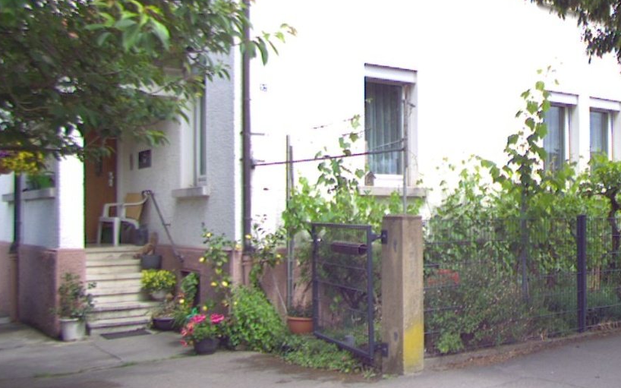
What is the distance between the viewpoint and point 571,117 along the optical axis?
43.4 feet

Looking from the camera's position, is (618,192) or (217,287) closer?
(217,287)

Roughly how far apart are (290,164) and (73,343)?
11.6ft

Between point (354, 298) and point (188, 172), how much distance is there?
152 inches

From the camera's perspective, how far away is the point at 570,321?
8523 millimetres

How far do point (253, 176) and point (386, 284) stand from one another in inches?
140

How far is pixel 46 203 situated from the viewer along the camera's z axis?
1161 cm

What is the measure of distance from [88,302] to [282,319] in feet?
11.0

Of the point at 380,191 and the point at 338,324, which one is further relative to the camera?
the point at 380,191

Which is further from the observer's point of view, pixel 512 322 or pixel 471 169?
pixel 471 169

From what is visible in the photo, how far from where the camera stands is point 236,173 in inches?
387

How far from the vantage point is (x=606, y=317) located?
890cm

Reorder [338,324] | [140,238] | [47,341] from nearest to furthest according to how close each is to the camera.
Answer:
1. [338,324]
2. [47,341]
3. [140,238]

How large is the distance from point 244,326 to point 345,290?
4.23 ft

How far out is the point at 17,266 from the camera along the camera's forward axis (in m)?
13.1

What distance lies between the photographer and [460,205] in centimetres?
1128

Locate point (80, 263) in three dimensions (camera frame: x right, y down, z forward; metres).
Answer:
(-3.05, 0.91, 10.86)

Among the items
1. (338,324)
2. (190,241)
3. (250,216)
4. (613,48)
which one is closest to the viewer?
(613,48)

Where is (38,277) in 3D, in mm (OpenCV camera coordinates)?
(-3866, 1167, 11708)

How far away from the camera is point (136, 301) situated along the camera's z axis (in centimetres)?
1144

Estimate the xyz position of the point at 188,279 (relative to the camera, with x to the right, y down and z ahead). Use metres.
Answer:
(-1.73, 1.19, 11.41)

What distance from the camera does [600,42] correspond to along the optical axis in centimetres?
706

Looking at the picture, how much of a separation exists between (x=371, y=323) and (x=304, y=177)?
10.4 feet
